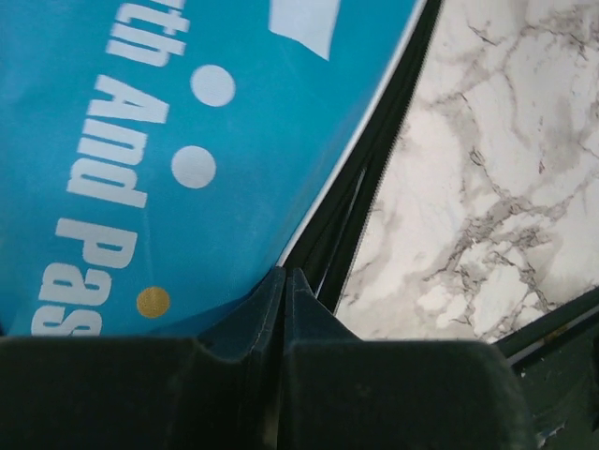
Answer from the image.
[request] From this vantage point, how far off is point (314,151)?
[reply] Approx. 15.8 cm.
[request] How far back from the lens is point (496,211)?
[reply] Approx. 23.1 cm.
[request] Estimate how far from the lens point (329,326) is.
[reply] Approx. 8.7 cm.
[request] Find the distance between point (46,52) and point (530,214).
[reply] Approx. 27.7 cm.
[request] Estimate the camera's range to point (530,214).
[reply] Approx. 24.9 cm.
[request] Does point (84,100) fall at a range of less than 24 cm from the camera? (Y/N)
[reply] Y.
